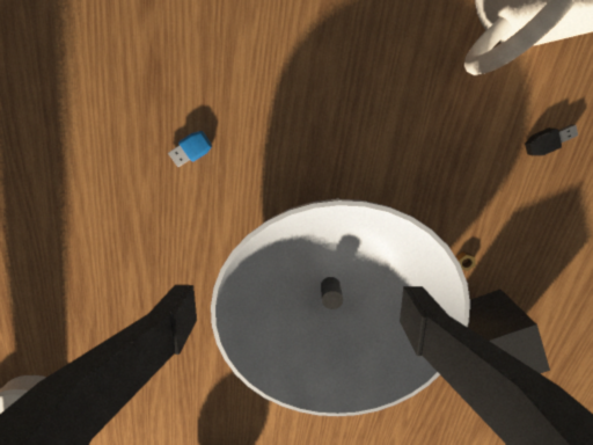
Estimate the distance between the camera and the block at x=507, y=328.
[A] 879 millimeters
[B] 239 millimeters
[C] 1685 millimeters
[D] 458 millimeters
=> B
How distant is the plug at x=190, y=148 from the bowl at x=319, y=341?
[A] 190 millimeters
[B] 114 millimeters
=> A
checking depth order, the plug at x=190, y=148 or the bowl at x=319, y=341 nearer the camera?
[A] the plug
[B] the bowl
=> A
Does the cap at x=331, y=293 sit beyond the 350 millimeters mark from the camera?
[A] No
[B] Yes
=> A
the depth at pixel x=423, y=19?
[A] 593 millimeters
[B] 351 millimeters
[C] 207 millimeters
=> C
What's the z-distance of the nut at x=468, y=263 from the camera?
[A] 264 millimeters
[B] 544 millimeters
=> A
